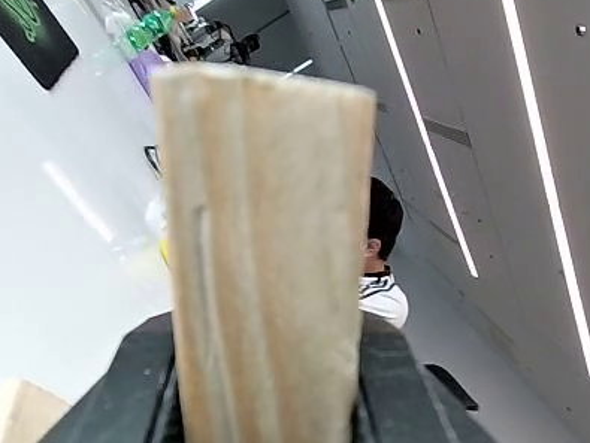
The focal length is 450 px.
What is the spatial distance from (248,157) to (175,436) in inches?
1.47

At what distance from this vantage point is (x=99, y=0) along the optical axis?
112.7 centimetres

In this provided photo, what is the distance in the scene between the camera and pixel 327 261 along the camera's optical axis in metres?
0.06

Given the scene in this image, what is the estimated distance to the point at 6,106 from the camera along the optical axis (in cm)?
39.8

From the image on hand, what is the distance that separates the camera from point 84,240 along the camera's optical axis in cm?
39.1

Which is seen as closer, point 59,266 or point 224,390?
point 224,390

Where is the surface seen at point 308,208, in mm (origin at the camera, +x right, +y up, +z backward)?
(2, 1, -55)

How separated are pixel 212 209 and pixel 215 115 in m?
0.01

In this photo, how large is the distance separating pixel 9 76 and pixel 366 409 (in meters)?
0.50

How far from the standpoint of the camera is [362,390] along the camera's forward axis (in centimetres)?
6.0

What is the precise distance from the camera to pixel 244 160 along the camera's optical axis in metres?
0.05

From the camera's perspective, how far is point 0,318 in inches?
9.52

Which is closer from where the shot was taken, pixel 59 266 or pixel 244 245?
pixel 244 245

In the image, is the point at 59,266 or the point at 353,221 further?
the point at 59,266

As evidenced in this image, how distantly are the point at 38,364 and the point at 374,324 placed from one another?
24.8 cm

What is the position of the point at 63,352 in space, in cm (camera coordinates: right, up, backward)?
(-15.0, -8.4, -27.4)

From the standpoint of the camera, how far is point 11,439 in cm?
17.5

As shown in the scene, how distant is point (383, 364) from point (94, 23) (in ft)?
3.51

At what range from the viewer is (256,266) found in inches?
2.14

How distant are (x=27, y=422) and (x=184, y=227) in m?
0.20

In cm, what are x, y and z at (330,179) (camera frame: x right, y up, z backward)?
(0.4, 0.5, -5.5)
